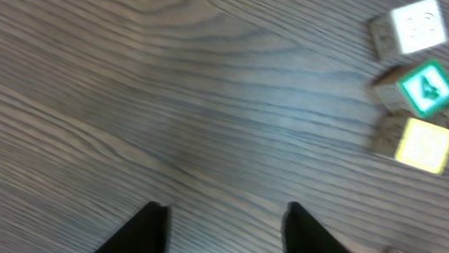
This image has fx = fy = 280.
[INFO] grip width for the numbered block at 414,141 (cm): 3.0
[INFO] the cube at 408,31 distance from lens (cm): 18.2
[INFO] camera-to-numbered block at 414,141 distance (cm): 18.2
